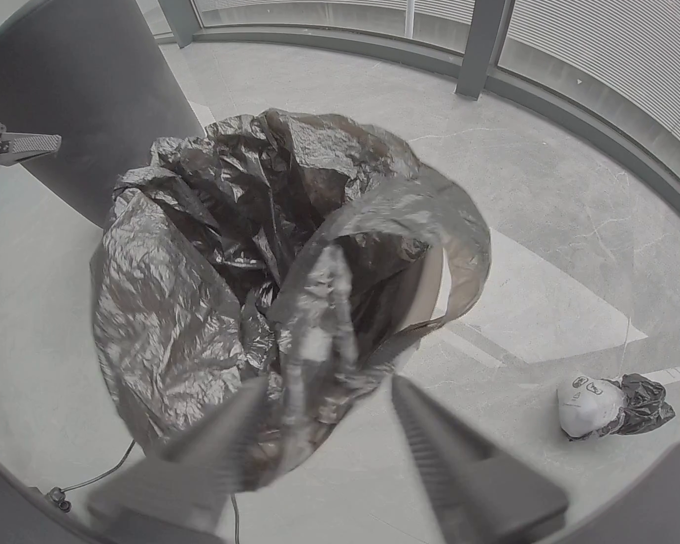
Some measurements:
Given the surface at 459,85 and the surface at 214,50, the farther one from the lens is the surface at 214,50.
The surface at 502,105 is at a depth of 51.2 cm.
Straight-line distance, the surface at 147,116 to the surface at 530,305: 66.6 cm.
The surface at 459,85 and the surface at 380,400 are 72.4 cm apart.
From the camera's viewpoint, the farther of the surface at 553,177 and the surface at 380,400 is the surface at 553,177.
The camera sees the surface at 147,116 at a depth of 28.5 cm.
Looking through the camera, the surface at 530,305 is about 34.7 cm away.
